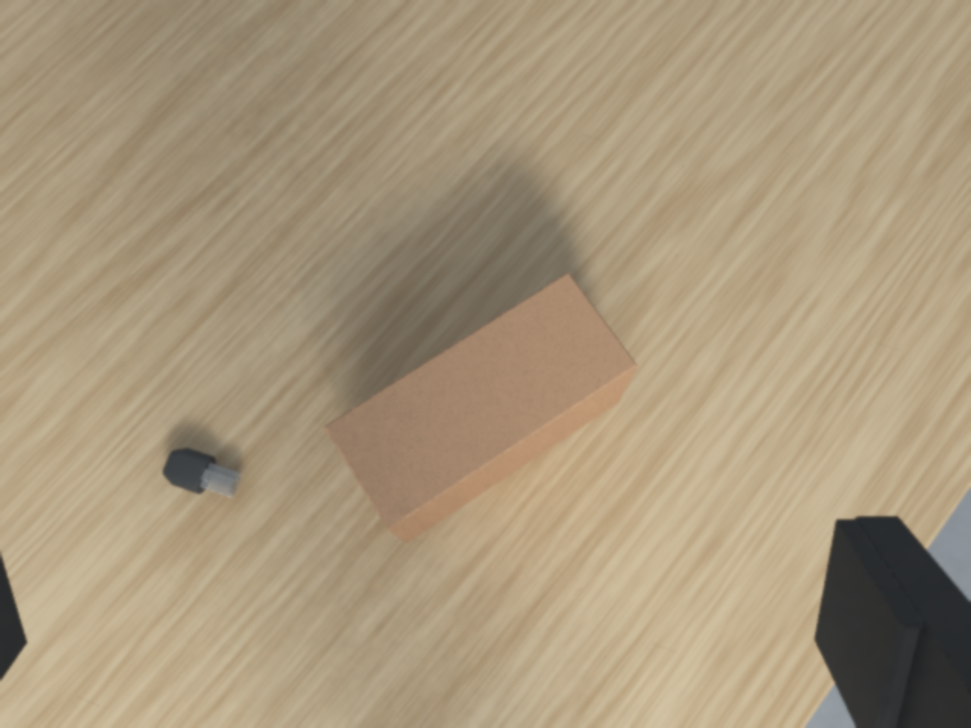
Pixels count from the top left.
Prompt: The plug near <199, 473> closer than 220 mm to the fingertips?
[A] No [B] Yes
Response: A

Prompt: The box near <483, 408>: still ahead of the fingertips after they advance 500 mm in the direction they face?
[A] Yes [B] No
Response: B

Prompt: What is the depth value of the spot at pixel <313, 560>?
[A] 622 mm [B] 973 mm [C] 397 mm
Response: C

Prompt: Which way must you shift to be aligned with the spot at pixel <313, 560>: left or right?
[A] right [B] left
Response: B

Prompt: Does the spot at pixel <105, 481> appear on the right-hand side relative to the gripper?
[A] Yes [B] No
Response: B

Prompt: Tell me whether the jaws would still fall short of the spot at pixel <944, 507> once pushed 600 mm along their axis.
[A] Yes [B] No
Response: B

Prompt: Is the spot at pixel <944, 507> found on the right side of the jaws from the camera's view?
[A] Yes [B] No
Response: A

Prompt: To get my fingers lined up with the box near <483, 408>, which way and how far do I move sideways?
Response: Right: 5 mm

